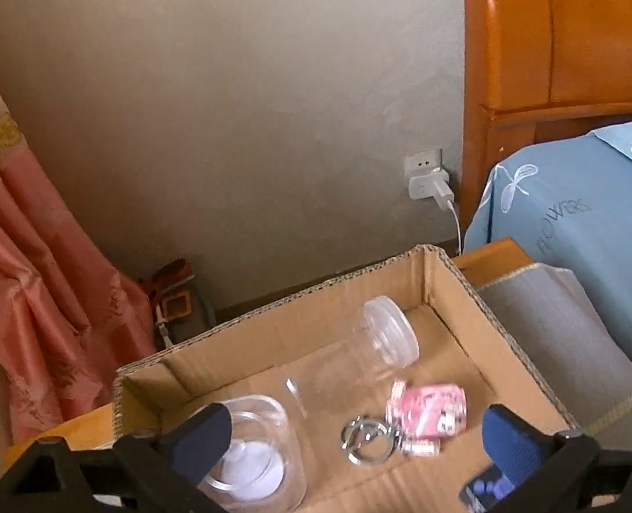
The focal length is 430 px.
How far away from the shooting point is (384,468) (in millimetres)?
253

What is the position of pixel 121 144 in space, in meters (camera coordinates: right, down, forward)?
(-0.354, -0.209, 0.718)

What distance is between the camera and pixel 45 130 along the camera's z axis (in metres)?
0.644

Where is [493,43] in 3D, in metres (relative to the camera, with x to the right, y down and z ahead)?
(0.256, -0.330, 0.560)

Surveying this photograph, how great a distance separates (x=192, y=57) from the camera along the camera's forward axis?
0.655m

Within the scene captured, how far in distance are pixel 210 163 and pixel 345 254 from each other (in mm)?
395

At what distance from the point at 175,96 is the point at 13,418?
59.7 cm

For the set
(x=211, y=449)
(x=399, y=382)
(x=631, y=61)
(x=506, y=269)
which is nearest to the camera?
(x=211, y=449)

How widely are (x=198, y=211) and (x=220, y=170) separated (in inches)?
3.91

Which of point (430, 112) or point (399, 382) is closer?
point (399, 382)

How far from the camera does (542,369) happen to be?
295mm

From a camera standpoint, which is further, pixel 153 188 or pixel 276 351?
pixel 153 188

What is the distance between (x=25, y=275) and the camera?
1.528ft

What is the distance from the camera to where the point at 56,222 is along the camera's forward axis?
552mm

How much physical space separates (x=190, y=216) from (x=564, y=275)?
0.695 metres

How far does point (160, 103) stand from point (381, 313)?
59.8 cm

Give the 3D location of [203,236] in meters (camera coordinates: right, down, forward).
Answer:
(-0.236, -0.046, 0.892)

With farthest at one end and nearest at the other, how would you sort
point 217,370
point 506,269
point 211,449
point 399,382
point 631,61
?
point 631,61
point 506,269
point 217,370
point 399,382
point 211,449

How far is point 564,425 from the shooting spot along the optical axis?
0.193m

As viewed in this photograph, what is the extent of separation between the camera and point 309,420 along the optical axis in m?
0.294

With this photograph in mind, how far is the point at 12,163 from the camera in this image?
46.8cm

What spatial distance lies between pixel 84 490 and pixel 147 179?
78.5cm

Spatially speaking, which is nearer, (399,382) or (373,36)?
(399,382)
